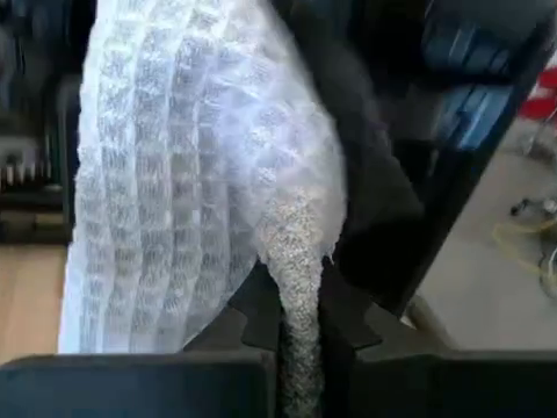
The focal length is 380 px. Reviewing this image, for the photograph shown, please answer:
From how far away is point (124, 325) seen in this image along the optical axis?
0.104 meters

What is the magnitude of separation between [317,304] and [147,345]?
5.8cm

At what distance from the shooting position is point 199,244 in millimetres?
101

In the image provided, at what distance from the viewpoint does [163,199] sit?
0.318ft

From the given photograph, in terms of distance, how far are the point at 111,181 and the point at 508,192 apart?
10.386ft

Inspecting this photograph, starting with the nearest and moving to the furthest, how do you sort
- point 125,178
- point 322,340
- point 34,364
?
point 34,364 → point 322,340 → point 125,178

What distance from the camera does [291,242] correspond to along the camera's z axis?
0.084 m

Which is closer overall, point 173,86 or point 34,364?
point 34,364

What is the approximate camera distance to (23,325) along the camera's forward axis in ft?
1.012

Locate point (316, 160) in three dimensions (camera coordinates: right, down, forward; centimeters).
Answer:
(0.9, -1.2, 9.3)

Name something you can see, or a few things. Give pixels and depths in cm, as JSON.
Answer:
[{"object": "pale blue-grey waffle-weave microfiber cloth", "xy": [201, 174], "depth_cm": 9.7}]

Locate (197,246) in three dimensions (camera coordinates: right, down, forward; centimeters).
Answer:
(-2.2, 1.0, 10.1)

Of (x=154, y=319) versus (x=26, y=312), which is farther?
(x=26, y=312)

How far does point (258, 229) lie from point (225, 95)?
33mm

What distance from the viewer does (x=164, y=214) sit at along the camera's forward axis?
3.86 inches

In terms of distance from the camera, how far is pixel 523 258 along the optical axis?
7.104ft

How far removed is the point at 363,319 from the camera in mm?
68

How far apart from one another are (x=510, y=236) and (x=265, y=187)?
260.2 cm
